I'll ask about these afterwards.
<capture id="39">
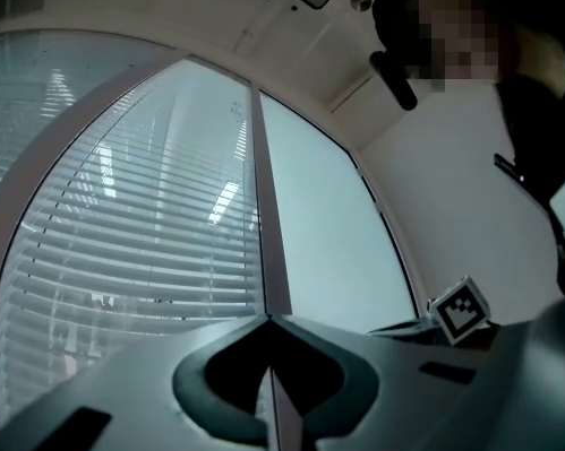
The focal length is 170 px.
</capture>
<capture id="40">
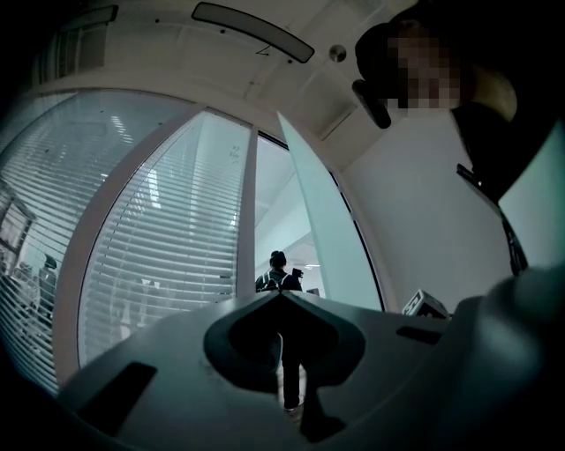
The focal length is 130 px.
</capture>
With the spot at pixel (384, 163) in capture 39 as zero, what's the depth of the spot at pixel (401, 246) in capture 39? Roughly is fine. -17 in.
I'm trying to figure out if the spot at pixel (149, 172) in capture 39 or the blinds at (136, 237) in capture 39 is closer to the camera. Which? The blinds at (136, 237) in capture 39.
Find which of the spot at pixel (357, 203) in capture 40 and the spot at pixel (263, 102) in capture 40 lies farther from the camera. The spot at pixel (263, 102) in capture 40.
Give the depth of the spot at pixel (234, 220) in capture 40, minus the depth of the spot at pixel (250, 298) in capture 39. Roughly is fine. 6 in.
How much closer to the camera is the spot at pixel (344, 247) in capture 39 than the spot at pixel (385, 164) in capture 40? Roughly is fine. 21 in.
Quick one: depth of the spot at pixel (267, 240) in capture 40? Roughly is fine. 135 in.
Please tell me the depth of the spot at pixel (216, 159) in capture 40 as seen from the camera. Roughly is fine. 20 in.
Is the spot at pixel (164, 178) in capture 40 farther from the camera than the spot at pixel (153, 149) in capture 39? Yes.
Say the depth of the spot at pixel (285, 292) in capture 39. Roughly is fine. 11 in.
